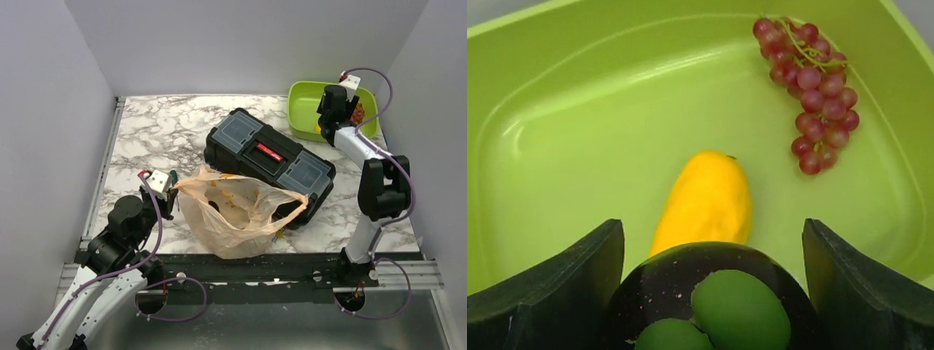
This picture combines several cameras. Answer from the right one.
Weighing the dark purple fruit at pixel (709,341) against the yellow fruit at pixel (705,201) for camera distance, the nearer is the dark purple fruit.
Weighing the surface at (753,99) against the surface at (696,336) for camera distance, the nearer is the surface at (696,336).
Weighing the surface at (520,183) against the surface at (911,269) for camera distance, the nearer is the surface at (911,269).
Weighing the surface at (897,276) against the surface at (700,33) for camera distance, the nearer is the surface at (897,276).
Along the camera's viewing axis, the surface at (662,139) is 353 millimeters out.
